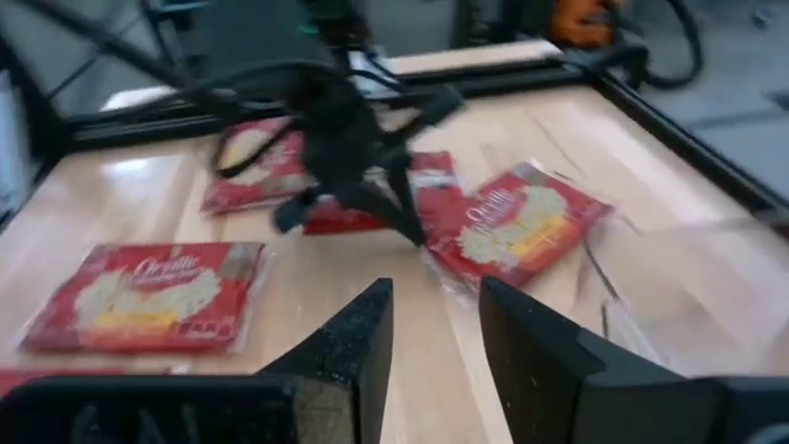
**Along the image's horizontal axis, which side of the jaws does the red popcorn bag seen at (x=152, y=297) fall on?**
left

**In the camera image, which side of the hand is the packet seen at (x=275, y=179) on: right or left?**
left

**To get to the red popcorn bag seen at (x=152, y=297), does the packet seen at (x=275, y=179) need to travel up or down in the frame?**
down

